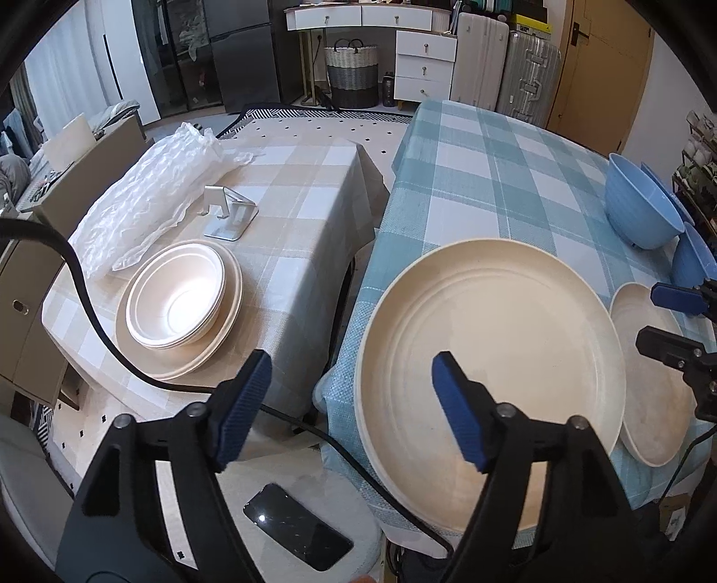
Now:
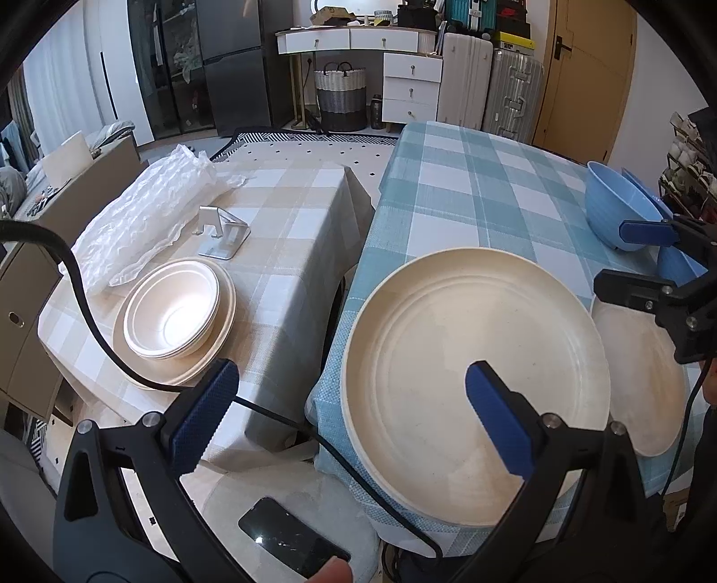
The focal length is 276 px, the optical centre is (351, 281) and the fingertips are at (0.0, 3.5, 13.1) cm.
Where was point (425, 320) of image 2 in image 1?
[446, 312]
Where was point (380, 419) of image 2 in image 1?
[392, 408]
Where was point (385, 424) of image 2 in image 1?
[397, 413]
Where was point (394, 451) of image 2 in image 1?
[403, 445]
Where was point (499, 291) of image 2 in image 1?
[521, 285]
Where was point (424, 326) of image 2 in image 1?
[443, 321]
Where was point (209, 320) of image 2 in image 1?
[215, 305]
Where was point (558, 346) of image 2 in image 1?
[576, 345]
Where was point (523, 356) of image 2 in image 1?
[541, 353]
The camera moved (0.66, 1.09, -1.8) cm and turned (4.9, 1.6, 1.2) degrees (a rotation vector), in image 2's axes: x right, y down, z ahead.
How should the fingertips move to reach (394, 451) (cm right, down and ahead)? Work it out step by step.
Same point in image 1: (403, 445)
Lens distortion: too large to triangulate
Depth by eye: about 16.6 cm
Right of the camera: about 3.0 cm
Down from the camera: about 12.0 cm
From the fingertips = (right, down, depth) - fingertips = (3.0, 12.0, 16.6) - (0.0, 3.5, 13.1) = (3.0, 8.5, 3.5) cm
Is that point where the fingertips would close? no
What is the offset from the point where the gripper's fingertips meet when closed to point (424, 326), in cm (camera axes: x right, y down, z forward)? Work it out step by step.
Same point in image 1: (443, 321)
Lens distortion: small
With the camera's turn undone = (443, 321) rotated by (-4.9, -1.6, -1.2) degrees = (437, 343)
Parallax in y = 343 - 326 = 17 px
Pixels from centre = 343 - 281 = 62 px
Depth = (focal length * move down - pixels from centre * move ahead) / parallax = (276 * 1.09 - 62 * (-1.8)) / 17 = (300.84 - (-111.6)) / 17 = 412.44 / 17 = 24.3 cm
Right of the camera: about 6.6 cm
Down from the camera: about 4.1 cm
From the fingertips = (right, down, depth) - fingertips = (6.6, 4.1, 24.3) - (0.0, 3.5, 13.1) = (6.6, 0.6, 11.2) cm
Is that point where the fingertips would close? no
